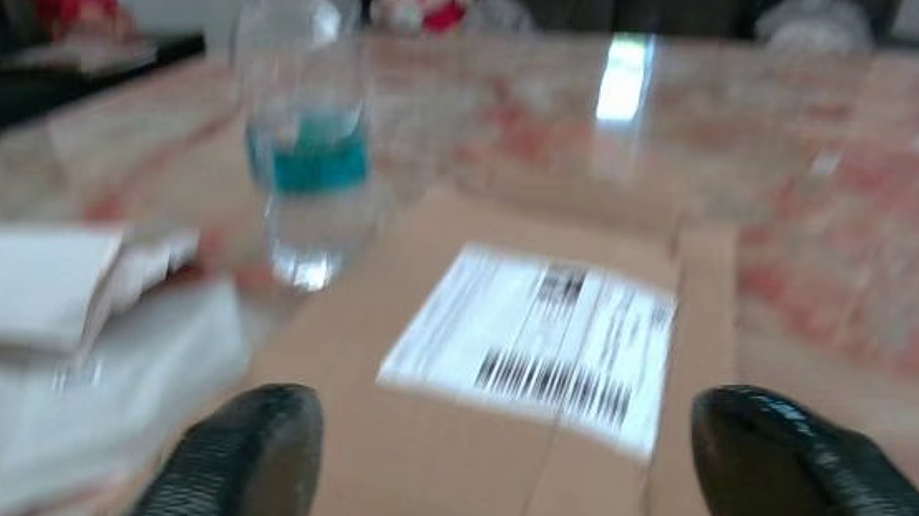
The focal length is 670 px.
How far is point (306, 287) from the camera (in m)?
0.298
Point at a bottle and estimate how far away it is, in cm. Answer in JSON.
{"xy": [299, 65], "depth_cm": 26.7}
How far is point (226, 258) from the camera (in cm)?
35.5
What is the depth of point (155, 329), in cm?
29.1
